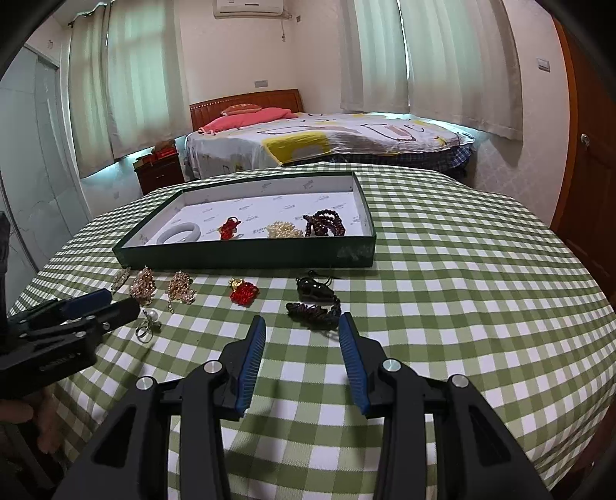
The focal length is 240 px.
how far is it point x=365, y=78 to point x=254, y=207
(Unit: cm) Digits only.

196.5

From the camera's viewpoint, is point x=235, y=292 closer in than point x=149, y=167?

yes

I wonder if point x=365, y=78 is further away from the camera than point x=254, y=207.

yes

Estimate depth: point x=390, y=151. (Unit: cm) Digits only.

82.3

